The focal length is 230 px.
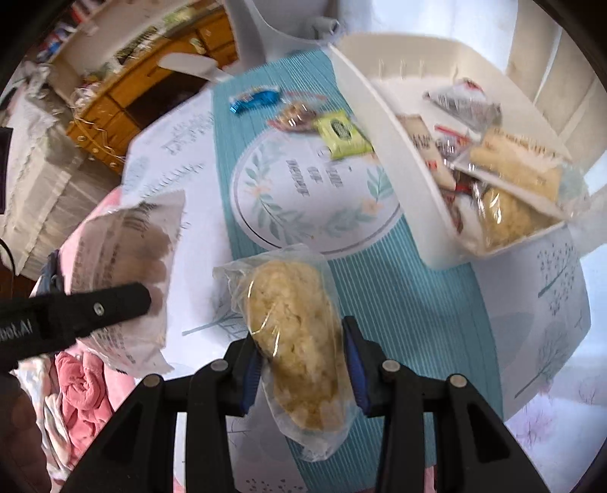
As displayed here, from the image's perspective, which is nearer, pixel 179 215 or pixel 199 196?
pixel 179 215

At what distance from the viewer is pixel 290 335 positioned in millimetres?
85

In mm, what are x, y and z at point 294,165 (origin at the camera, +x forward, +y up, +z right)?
(251, 110, -12)

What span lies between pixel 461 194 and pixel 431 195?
121 mm

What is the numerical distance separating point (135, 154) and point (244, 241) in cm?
35.0

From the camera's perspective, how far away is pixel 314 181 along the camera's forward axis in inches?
9.50

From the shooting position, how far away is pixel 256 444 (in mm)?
183

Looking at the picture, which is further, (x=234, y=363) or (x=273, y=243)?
(x=273, y=243)

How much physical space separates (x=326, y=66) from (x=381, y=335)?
422 mm

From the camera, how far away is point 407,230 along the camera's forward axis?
0.691 feet

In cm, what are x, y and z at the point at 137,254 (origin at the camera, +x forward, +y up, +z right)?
(10.7, 0.4, -9.5)

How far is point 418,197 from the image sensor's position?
0.15 meters

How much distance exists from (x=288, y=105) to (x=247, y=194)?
126 mm

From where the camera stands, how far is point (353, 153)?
0.24m

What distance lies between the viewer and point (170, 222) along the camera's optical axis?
12.2 centimetres

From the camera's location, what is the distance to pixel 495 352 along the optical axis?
16.4 cm

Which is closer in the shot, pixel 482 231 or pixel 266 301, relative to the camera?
pixel 266 301

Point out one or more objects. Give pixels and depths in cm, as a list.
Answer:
- white bin [383, 144]: 19.1 cm
